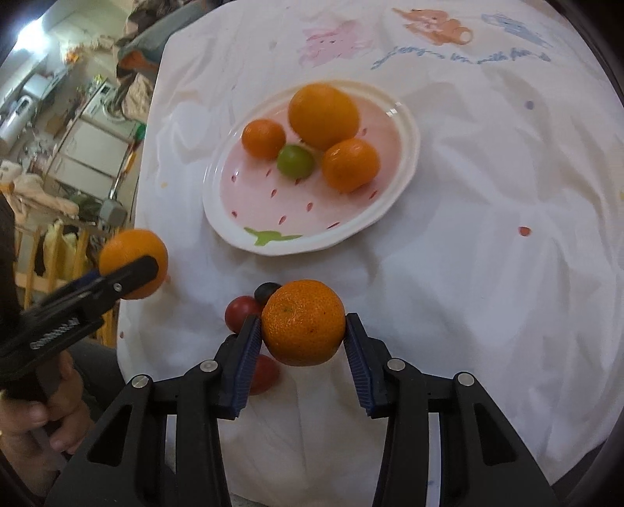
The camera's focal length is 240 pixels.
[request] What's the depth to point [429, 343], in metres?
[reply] 0.112 metres.
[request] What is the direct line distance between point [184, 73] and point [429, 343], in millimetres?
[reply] 560 millimetres.
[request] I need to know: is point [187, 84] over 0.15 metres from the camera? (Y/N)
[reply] Y.
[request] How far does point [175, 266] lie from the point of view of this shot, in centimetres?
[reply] 22.1 centimetres.
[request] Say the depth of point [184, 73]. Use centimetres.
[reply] 32.8 centimetres.
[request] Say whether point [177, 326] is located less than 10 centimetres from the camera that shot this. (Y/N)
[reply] N.
